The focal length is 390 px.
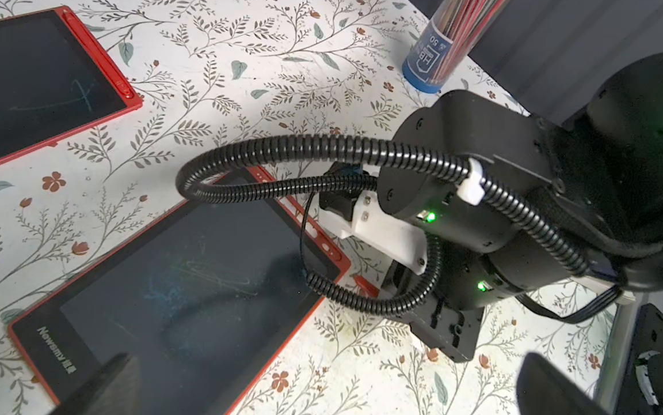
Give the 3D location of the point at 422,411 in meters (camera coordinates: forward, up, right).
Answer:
(0.350, -0.156, 0.075)

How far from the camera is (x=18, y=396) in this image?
257 mm

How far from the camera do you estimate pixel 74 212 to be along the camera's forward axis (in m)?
0.312

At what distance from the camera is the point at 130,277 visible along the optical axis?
30.5 cm

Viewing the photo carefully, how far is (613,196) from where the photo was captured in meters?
0.177

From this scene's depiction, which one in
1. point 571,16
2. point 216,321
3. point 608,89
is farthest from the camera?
point 571,16

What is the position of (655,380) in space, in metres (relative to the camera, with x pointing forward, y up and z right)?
(0.429, -0.161, 0.332)

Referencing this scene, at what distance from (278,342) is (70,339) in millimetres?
146

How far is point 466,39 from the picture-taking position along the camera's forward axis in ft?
1.575

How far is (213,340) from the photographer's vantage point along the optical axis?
1.015 feet

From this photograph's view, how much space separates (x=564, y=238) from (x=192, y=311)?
0.259 meters

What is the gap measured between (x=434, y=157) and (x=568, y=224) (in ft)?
0.217

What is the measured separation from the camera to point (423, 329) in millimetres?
271

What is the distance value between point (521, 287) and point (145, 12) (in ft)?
1.497

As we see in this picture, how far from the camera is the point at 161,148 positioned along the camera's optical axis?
1.187 ft

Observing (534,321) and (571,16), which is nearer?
(534,321)

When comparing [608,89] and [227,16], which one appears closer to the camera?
[608,89]

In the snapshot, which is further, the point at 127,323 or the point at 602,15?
the point at 602,15

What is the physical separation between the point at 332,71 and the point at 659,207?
405 mm

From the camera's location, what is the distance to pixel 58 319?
0.277m

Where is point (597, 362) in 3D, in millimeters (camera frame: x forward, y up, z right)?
(446, -151, 285)

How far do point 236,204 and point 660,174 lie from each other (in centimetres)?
30.2

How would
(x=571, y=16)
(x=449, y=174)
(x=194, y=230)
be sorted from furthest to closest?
(x=571, y=16) → (x=194, y=230) → (x=449, y=174)
